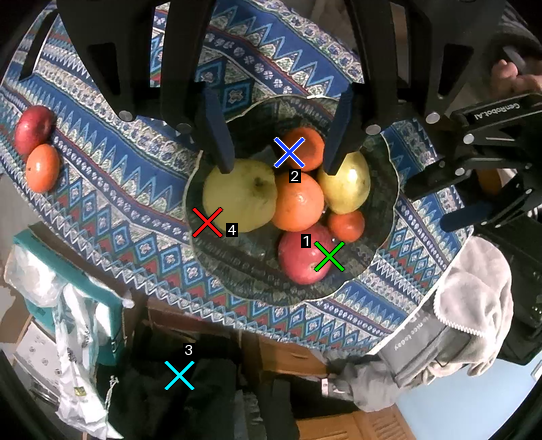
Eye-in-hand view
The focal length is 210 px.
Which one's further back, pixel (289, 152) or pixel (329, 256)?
pixel (329, 256)
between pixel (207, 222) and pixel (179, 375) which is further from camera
pixel (179, 375)
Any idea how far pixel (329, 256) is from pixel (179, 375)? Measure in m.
0.490 m
